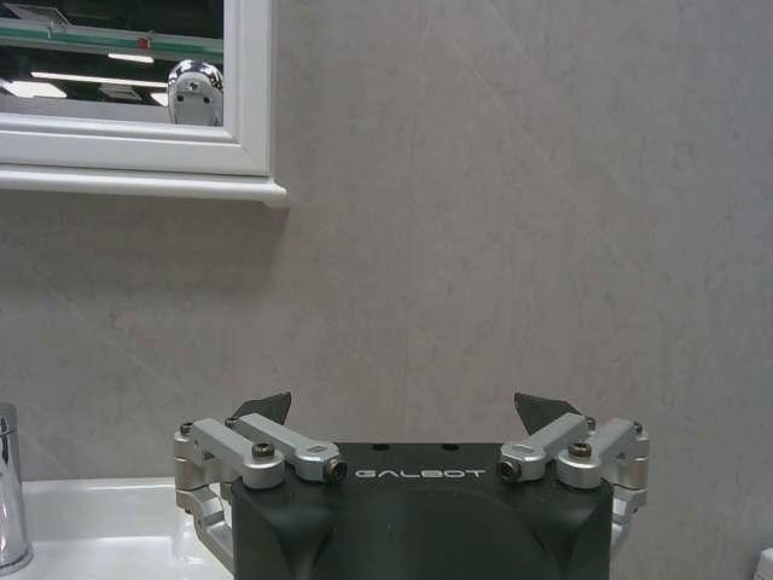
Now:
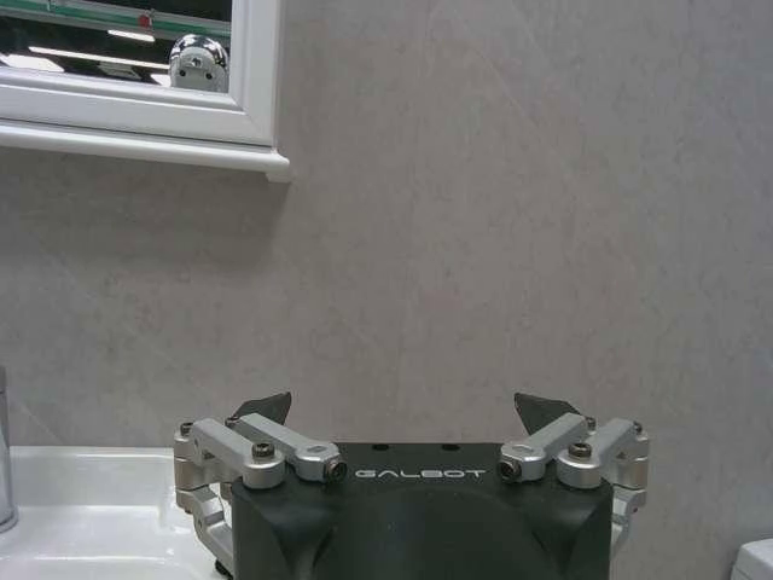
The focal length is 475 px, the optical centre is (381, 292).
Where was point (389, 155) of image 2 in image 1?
[386, 176]
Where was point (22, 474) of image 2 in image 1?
[36, 509]
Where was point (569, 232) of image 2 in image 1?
[570, 243]
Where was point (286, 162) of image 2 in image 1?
[283, 191]
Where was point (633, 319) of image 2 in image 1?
[639, 327]
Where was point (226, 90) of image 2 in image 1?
[222, 119]
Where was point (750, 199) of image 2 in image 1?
[752, 201]
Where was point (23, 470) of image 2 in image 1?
[37, 506]
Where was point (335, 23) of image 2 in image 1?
[326, 49]
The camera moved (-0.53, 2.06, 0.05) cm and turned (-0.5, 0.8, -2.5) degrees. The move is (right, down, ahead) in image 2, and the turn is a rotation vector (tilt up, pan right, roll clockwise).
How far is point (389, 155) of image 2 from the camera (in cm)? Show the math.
In image 1: (386, 176)
Lens distortion: small
With the camera's turn undone = (386, 176) rotated by (0.5, -0.8, 2.5) degrees = (385, 172)
Parallax in y = 172 - 155 = 17 px
Pixels from centre = 172 - 292 = -120 px
Depth = (focal length · move down - pixels from centre · move ahead) / parallax = (475 · 2.06 - (-120) · 0.05) / 17 = (978.5 - (-6)) / 17 = 984.5 / 17 = 57.9 cm
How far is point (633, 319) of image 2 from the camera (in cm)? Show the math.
In image 1: (639, 327)
Lens distortion: small
With the camera's turn undone = (639, 327) rotated by (0.5, -0.8, 2.5) degrees = (629, 334)
Parallax in y = 334 - 319 = 15 px
Pixels from centre = 334 - 292 = 42 px
Depth = (focal length · move down - pixels from centre · move ahead) / parallax = (475 · 2.06 - 42 · 0.05) / 15 = (978.5 - 2.1) / 15 = 976.4 / 15 = 65.1 cm
